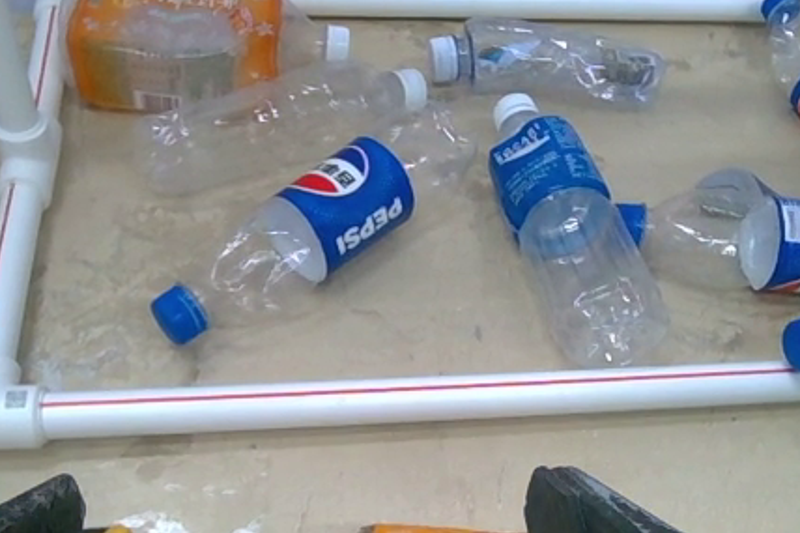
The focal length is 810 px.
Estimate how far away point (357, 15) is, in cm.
65.8
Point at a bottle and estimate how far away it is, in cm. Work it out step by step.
Position in the image: (599, 296)
Edge pixels: (519, 249), (615, 210)
Apparent span = √((615 - 519)² + (249 - 210)²) = 104 px
Actual span ≈ 6.1 cm
Depth = focal length × actual span / apparent span = 810 × 6.1 / 104 = 47.5 cm
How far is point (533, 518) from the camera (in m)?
0.147
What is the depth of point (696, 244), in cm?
53.3
